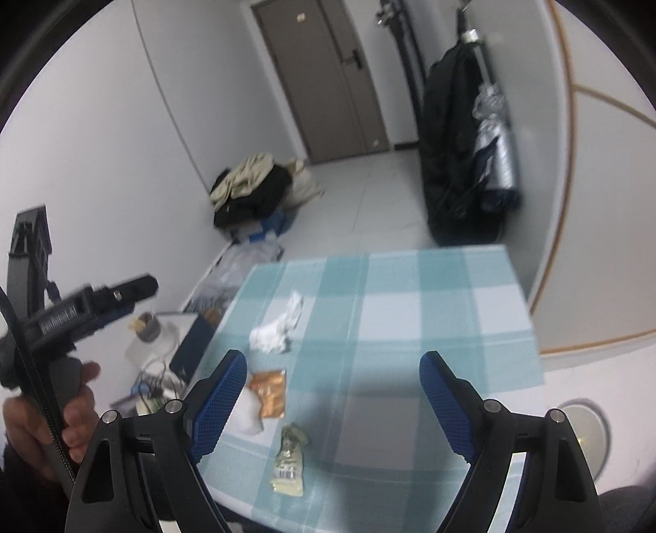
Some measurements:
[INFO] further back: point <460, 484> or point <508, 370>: Point <508, 370>.
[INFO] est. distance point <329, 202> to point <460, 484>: 1636mm.
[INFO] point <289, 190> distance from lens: 1496mm.
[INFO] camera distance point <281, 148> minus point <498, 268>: 1740mm.
